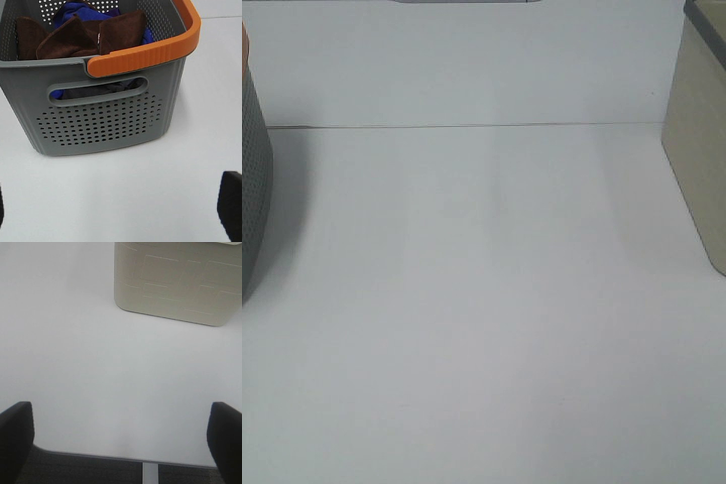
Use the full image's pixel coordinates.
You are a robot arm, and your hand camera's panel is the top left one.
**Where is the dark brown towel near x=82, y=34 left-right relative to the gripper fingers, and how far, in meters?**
About 0.04 m to the left.

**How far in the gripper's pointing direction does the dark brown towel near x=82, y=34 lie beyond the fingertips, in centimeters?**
Still 40 cm.

